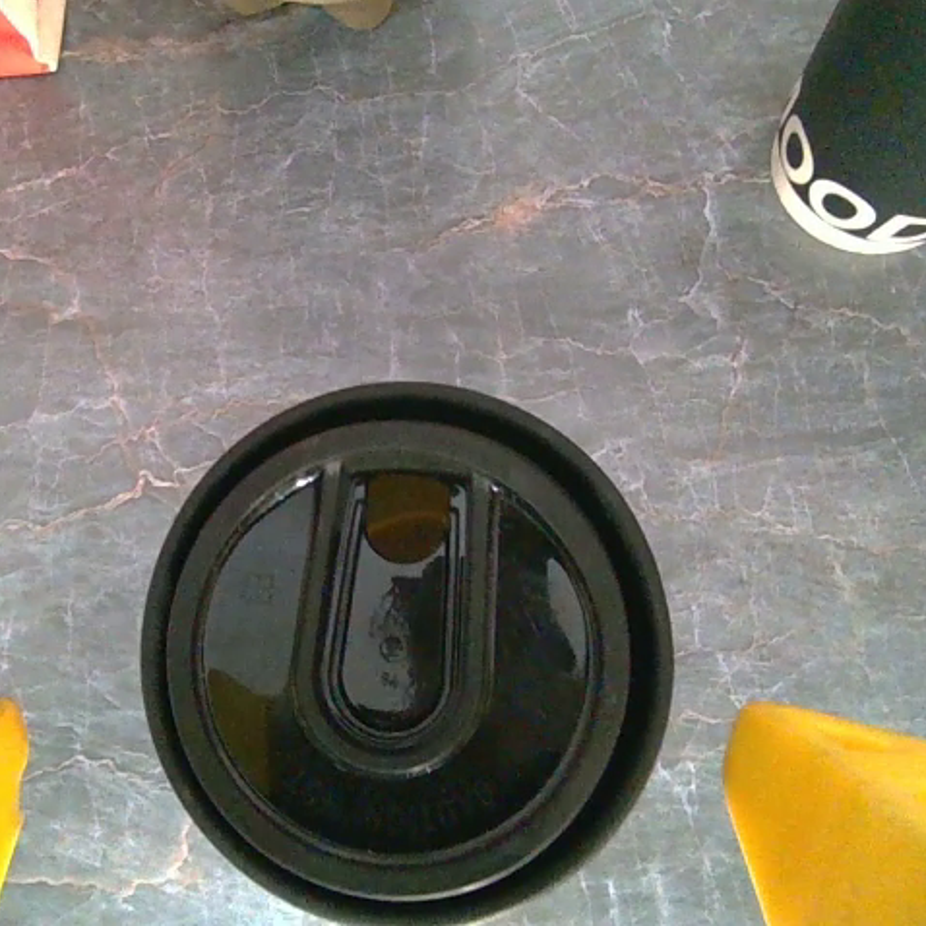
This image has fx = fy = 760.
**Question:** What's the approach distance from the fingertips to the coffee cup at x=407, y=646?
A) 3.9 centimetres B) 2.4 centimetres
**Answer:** B

